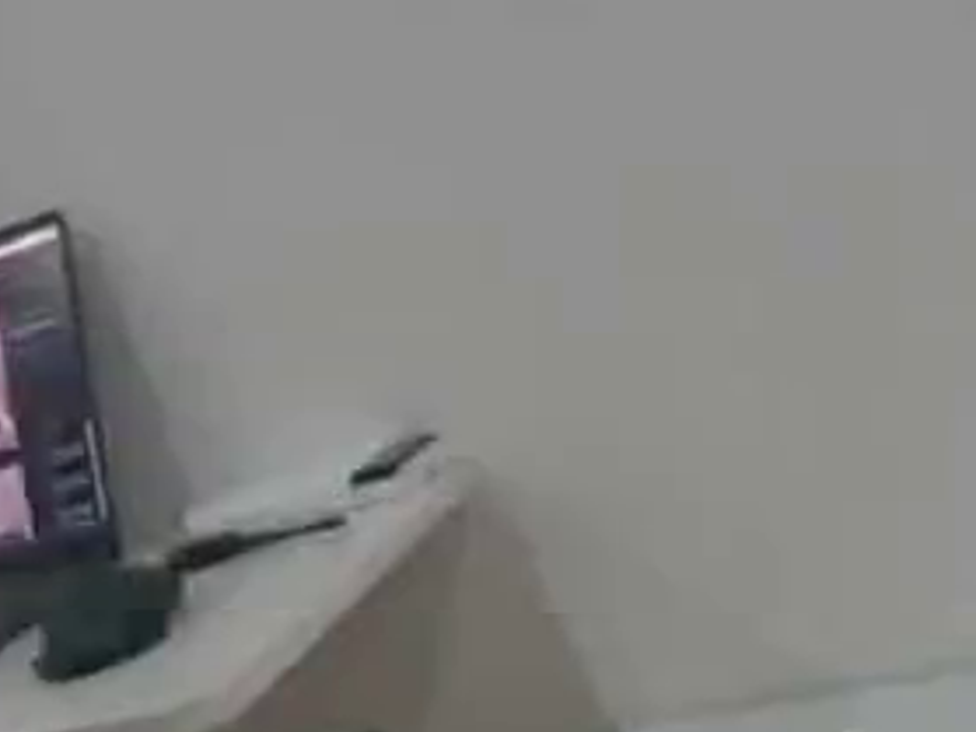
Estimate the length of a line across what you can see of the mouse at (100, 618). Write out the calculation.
True size: about 7.1 cm
Edge pixels: (39, 639), (179, 592)
Size in the image = sqrt((179 - 39)^2 + (639 - 592)^2) = 148 px
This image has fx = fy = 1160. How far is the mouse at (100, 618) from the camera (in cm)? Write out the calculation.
Distance = focal length * true size / size in the image = 1160 * 7.1 / 148 = 55.6 cm
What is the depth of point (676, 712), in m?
0.80
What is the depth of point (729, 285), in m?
0.72
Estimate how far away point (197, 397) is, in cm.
84.9
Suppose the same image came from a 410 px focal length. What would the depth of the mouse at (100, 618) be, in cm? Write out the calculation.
Distance = focal length * true size / size in the image = 410 * 7.1 / 148 = 19.7 cm
